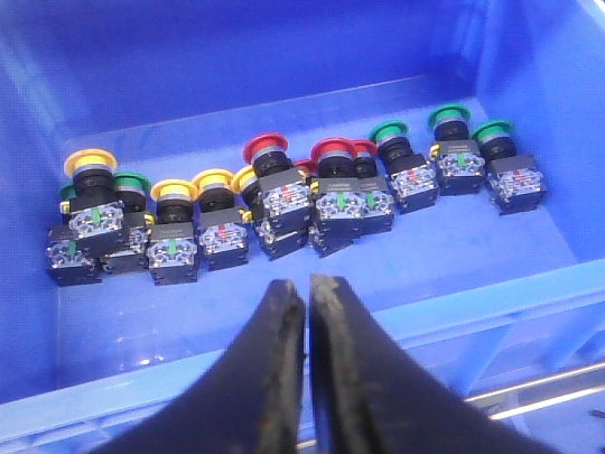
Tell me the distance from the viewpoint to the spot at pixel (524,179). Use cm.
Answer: Approximately 44.3 centimeters.
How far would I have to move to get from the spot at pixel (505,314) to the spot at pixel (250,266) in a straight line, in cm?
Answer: Roughly 23.4 centimeters in a straight line.
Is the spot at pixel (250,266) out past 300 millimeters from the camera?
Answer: yes
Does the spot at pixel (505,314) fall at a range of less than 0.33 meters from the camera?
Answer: yes
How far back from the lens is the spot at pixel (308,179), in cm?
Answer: That's 44.3 centimeters.
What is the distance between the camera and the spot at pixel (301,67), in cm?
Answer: I'd say 50.6 centimeters.
